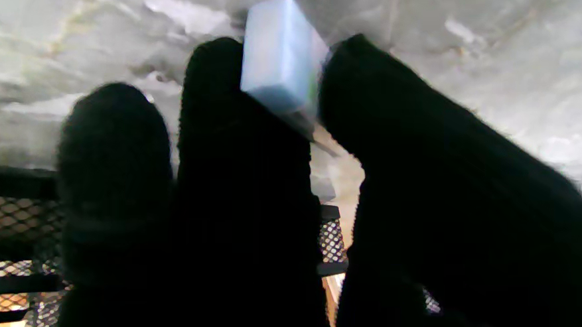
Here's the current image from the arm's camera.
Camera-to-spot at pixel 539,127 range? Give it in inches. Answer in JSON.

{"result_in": 6.6}

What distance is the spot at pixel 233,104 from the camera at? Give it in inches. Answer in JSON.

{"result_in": 3.5}

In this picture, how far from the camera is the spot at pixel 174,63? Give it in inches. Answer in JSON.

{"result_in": 3.5}

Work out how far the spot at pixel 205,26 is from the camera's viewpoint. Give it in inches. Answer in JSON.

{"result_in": 3.2}

